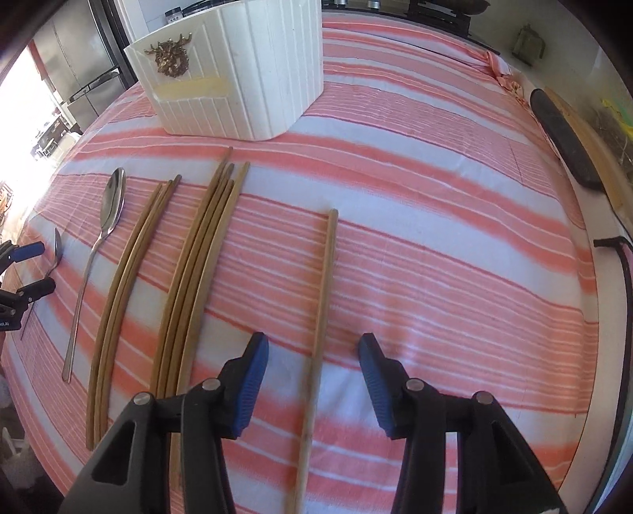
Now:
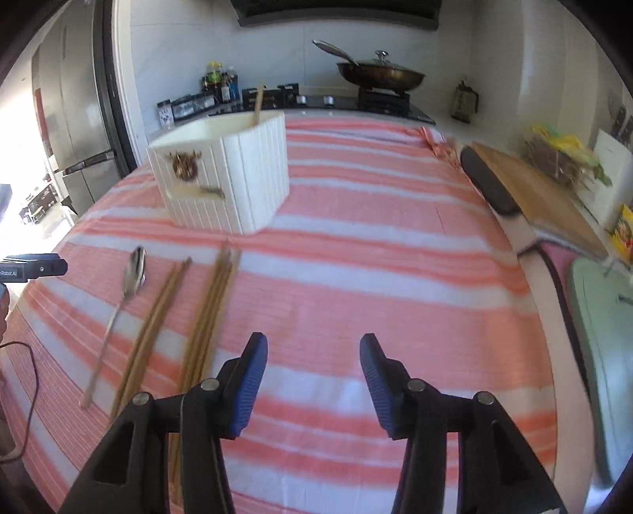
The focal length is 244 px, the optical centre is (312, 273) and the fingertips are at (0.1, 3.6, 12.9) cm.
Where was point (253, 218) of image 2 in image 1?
[268, 117]
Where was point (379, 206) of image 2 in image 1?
[444, 125]
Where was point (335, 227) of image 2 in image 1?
[386, 140]
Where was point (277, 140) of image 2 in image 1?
[308, 14]
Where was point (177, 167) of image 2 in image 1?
[160, 60]
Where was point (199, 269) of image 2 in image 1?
[189, 192]
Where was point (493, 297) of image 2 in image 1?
[566, 290]
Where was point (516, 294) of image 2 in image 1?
[584, 292]
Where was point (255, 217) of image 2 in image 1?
[272, 116]
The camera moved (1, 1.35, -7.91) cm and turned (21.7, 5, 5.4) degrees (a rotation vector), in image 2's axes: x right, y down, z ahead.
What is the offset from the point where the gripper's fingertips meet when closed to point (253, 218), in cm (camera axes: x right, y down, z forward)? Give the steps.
Same point in image 1: (268, 117)
Lens distortion: too large to triangulate
Depth by eye ≈ 26.9 cm
Right of the camera ≈ -6.8 cm
Down from the camera ≈ -6.4 cm
From the fingertips = (right, down, depth) − fingertips = (-6.8, -6.4, 26.9) − (0.1, 3.6, 12.9) = (-6.9, -10.0, 14.0) cm
Between the fingers? no
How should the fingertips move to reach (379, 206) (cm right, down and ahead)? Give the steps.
Same point in image 1: (444, 125)
Lens distortion: too large to triangulate
Depth by eye ≈ 31.6 cm
Right of the camera ≈ 9.3 cm
Down from the camera ≈ -9.2 cm
From the fingertips = (right, down, depth) − fingertips = (9.3, -9.2, 31.6) − (0.1, 3.6, 12.9) = (9.2, -12.8, 18.7) cm
Between the fingers? no
